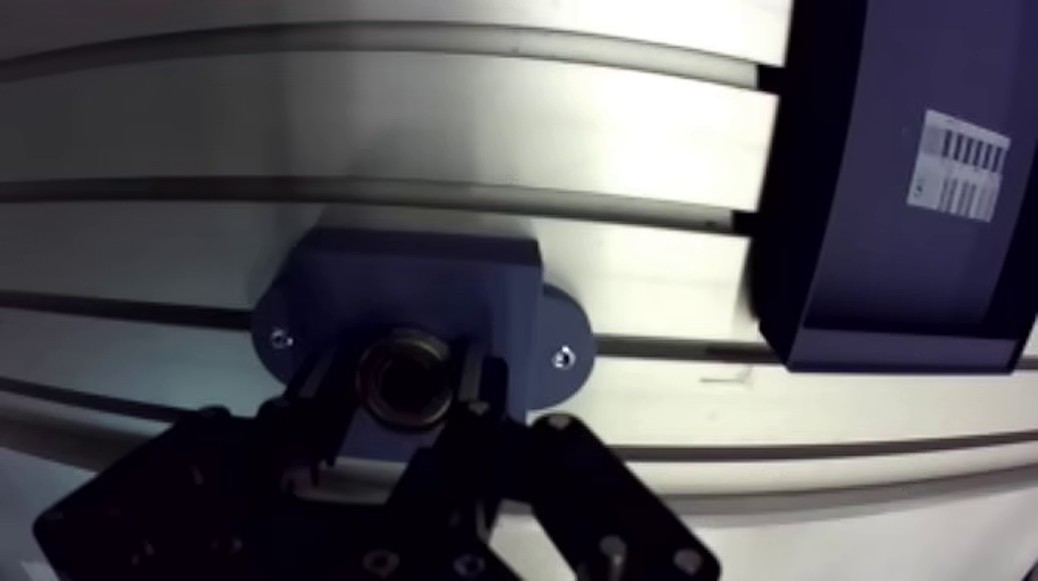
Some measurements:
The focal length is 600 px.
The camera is 180 mm above the tabletop.
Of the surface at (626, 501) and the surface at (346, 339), the surface at (346, 339) is lower.
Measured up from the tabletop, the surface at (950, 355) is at 28 mm.
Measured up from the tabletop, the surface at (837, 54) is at 21 mm.
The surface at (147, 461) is 98 mm above the tabletop.
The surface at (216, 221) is 0 mm above the tabletop.
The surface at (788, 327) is 26 mm above the tabletop.
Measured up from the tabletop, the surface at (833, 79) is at 21 mm.
